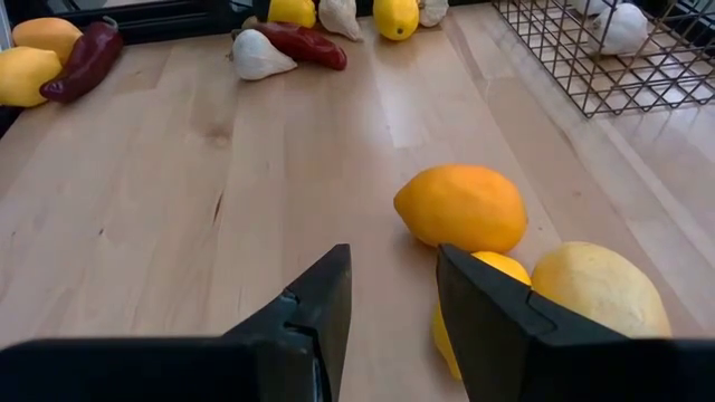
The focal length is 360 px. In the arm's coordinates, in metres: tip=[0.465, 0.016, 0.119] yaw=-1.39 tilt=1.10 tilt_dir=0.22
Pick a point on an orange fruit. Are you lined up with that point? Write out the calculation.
Orange fruit: at (460, 208)
Spot straight below the gripper: (392, 378)
Gap right in the picture ≈ 0.044 m
Gap up in the picture ≈ 0.076 m
Picture right, in the arm's axes = (cos(yaw), sin(yaw)) = (cos(-1.39), sin(-1.39)) = (0.180, -0.984)
Picture up, in the arm's axes = (-sin(yaw), cos(yaw)) = (0.984, 0.180)
Move = gap right × picture right + gap up × picture up = 0.044 × (0.180, -0.984) + 0.076 × (0.984, 0.180) = (0.083, -0.030) m
Goal = tip + move = (0.465, 0.016) + (0.083, -0.030) = (0.548, -0.014) m
Distance to move = √(0.083² + (-0.030)²) = 0.088 m
Lined up (within 0.02 m)? 0.088 ≥ 0.02, so no
